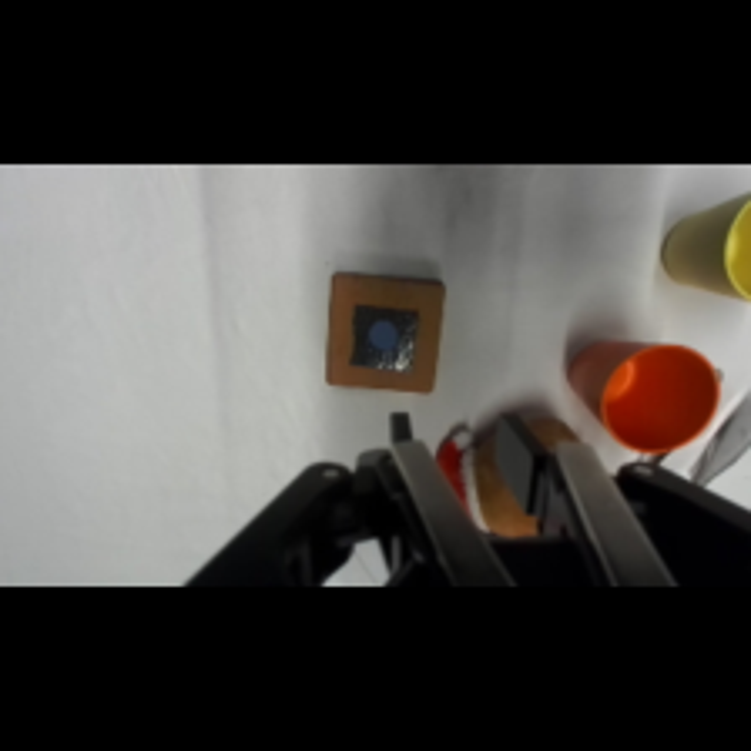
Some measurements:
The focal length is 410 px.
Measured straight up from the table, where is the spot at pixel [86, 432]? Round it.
0.00 m

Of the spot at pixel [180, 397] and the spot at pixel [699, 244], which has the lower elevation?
the spot at pixel [180, 397]

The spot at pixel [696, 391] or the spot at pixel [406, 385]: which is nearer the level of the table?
the spot at pixel [406, 385]

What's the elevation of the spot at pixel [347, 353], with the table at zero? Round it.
0.04 m

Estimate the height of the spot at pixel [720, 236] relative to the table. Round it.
0.07 m

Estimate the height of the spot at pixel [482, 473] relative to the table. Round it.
0.05 m

